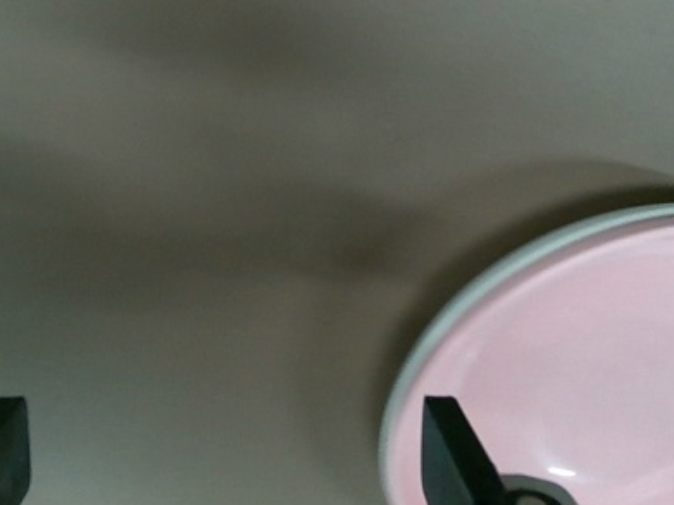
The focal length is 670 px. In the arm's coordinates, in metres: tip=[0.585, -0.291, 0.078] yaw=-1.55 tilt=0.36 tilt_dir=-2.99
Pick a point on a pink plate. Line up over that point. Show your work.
Pink plate: at (626, 362)
Where the gripper would land: (227, 224)
Gap right in the image ≈ 0.157 m
Gap up in the image ≈ -0.064 m
Image right, in the arm's axes = (cos(yaw), sin(yaw)) = (cos(-1.55), sin(-1.55)) = (0.021, -1.000)
Image up, in the arm's axes = (-sin(yaw), cos(yaw)) = (1.000, 0.021)
Move = gap right × image right + gap up × image up = 0.157 × (0.021, -1.000) + (-0.064) × (1.000, 0.021) = (-0.061, -0.158) m
New position = tip + move = (0.585, -0.291) + (-0.061, -0.158) = (0.524, -0.449) m
Length of the move = √((-0.061)² + (-0.158)²) = 0.169 m
Lined up already (within 0.02 m)? 0.169 ≥ 0.02, so no
